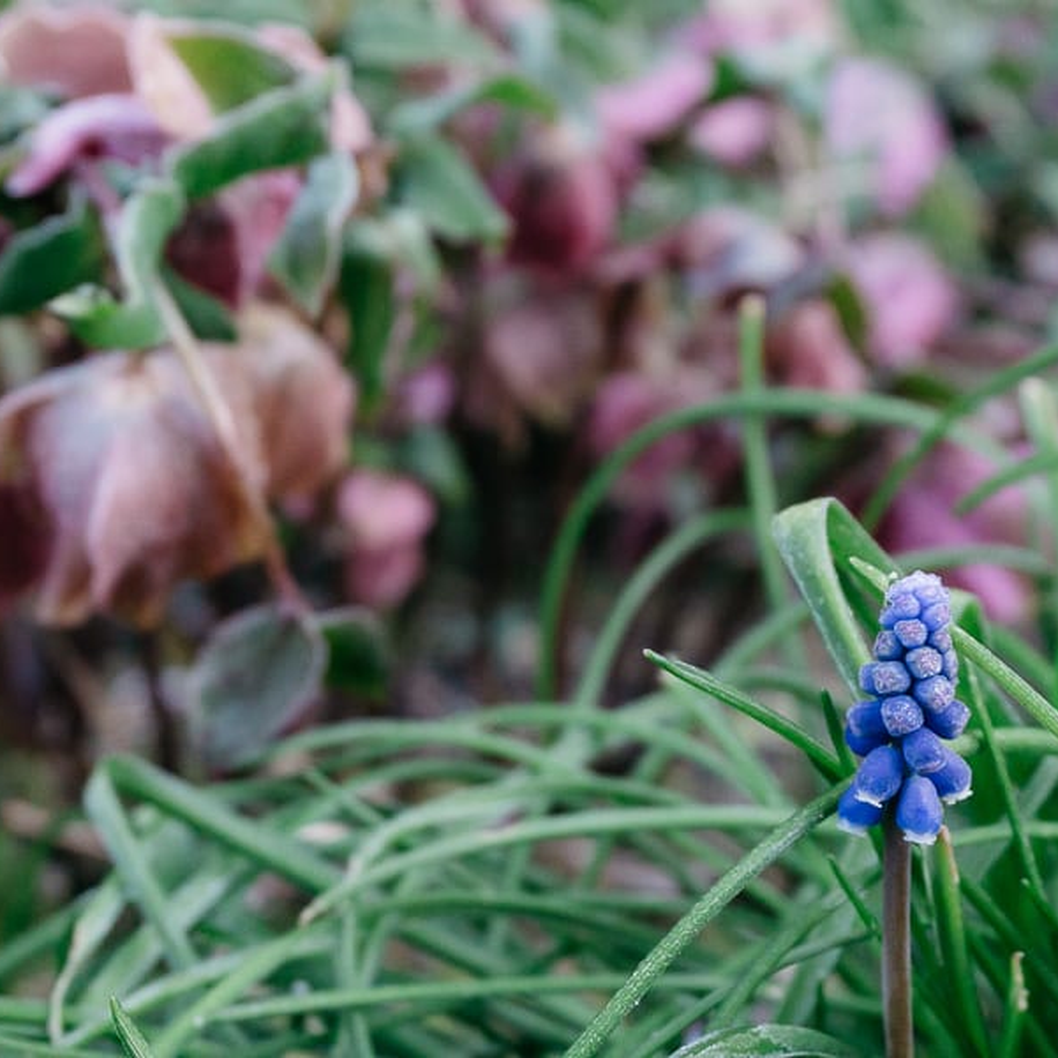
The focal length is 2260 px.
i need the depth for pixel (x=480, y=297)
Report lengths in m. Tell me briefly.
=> Roughly 0.494 m from the viewpoint.
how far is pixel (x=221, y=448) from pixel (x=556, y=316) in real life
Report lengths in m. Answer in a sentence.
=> I get 0.129 m.
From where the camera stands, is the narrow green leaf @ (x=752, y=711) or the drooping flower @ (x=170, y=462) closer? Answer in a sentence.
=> That would be the narrow green leaf.
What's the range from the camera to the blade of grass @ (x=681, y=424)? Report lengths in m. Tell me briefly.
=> About 0.389 m from the camera.
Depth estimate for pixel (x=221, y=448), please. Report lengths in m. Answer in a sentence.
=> It's roughly 0.368 m from the lens.
